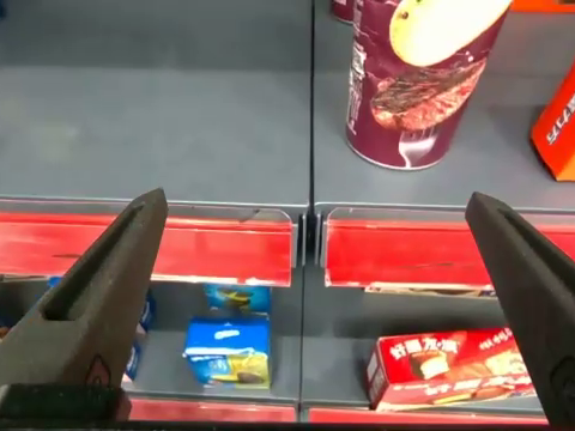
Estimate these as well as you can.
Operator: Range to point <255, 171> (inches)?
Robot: About 9.3 inches
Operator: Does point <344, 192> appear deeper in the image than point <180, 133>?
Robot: No
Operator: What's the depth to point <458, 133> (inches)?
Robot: About 10.0 inches
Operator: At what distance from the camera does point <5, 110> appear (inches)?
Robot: About 11.0 inches
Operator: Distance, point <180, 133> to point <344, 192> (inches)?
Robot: About 4.6 inches
